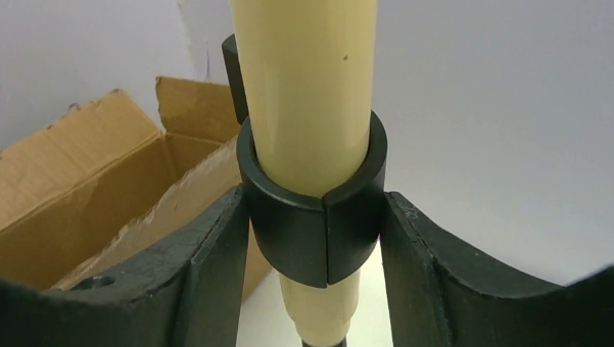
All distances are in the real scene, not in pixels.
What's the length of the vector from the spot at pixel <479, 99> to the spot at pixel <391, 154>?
12.2 cm
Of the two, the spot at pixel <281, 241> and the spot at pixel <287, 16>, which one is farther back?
the spot at pixel <281, 241>
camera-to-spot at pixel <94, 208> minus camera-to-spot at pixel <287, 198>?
30.5 cm
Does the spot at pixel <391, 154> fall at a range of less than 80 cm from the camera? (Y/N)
Y
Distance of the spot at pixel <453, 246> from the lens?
9.5 cm
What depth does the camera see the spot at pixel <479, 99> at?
37.4 cm
